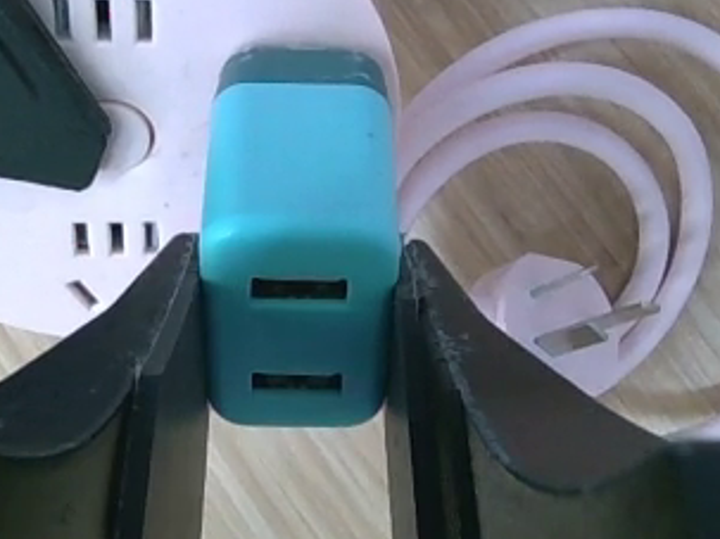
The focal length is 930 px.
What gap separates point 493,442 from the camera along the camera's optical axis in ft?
0.233

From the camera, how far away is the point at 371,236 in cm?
11.9

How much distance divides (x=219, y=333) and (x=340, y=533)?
17.2cm

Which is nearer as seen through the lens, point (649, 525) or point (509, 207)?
point (649, 525)

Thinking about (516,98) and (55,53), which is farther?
(516,98)

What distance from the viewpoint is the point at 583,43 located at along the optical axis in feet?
0.774

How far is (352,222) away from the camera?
11.9 centimetres

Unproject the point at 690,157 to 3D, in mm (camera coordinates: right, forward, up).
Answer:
(82, 234, 28)

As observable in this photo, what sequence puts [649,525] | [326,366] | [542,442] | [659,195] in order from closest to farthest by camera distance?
1. [649,525]
2. [542,442]
3. [326,366]
4. [659,195]

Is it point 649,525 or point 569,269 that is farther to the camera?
point 569,269

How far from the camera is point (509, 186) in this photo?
0.248 m

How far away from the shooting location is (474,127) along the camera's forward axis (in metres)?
0.246

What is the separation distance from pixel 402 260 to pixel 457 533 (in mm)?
60

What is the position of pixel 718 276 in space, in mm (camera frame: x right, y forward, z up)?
(90, 238, -1)

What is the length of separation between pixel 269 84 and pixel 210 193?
0.022 meters

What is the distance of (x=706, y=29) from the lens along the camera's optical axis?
226mm

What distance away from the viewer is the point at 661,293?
242 millimetres

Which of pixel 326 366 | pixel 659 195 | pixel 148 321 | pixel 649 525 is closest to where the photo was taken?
pixel 649 525

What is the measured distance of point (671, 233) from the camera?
24.2 centimetres

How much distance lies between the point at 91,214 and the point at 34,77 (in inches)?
1.27

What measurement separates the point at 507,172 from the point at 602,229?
1.12 inches

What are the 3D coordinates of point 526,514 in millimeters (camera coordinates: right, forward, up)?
(9, 51, -13)
